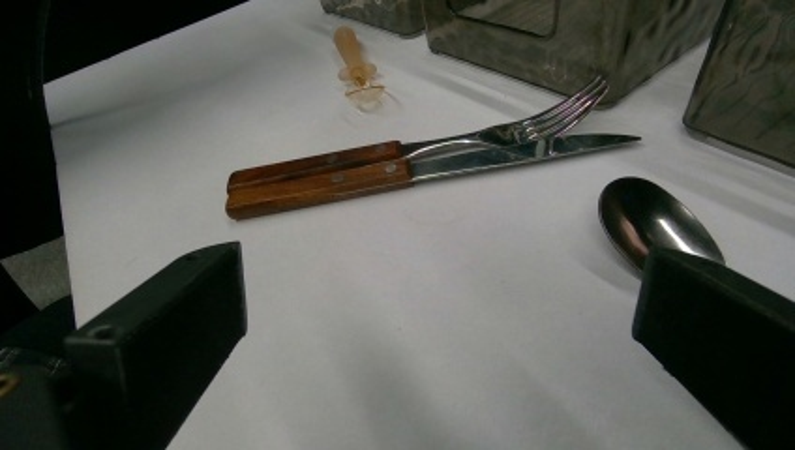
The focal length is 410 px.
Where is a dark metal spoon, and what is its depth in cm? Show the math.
Location: (657, 220)
Opposite edges: (628, 262), (683, 206)
Size in the image = sqrt((683 - 628)^2 + (262 - 206)^2) = 78 px
Actual size ≈ 2.9 cm
Distance = focal length * actual size / size in the image = 410 * 2.9 / 78 = 15.2 cm
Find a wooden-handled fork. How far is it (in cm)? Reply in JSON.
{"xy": [450, 145], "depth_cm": 20.9}
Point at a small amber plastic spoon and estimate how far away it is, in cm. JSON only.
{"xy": [357, 64], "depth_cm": 30.0}
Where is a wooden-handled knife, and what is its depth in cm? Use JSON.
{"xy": [413, 173], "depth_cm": 20.3}
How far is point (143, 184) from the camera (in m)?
0.261
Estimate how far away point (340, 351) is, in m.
0.150
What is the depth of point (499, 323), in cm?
14.4
